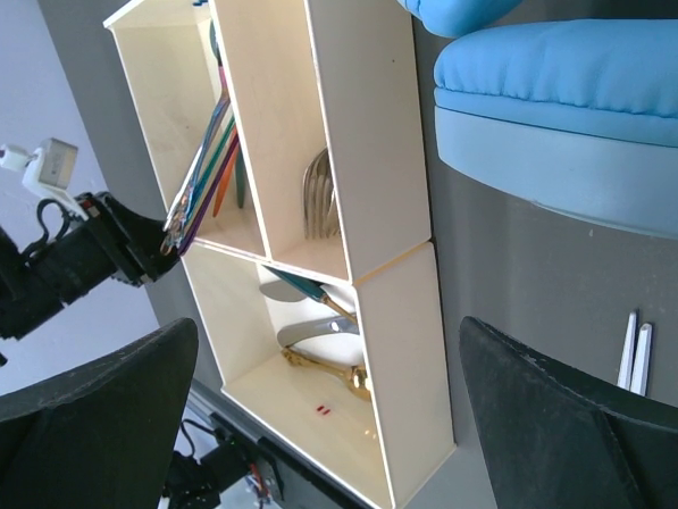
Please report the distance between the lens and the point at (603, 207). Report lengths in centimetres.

10.9 cm

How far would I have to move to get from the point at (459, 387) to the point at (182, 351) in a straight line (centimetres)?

22.1 cm

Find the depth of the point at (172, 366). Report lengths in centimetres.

12.4 cm

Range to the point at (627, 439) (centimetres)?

6.4 cm

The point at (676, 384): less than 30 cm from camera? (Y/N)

Y

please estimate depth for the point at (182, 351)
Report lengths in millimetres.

132 mm

